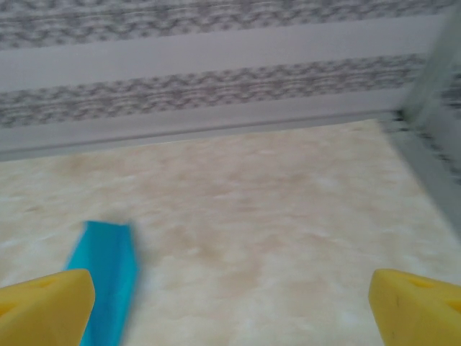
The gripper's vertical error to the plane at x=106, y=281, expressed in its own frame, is 0.185 metres down.
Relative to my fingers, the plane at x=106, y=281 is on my left.
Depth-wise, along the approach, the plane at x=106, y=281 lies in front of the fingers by 0.178 metres.
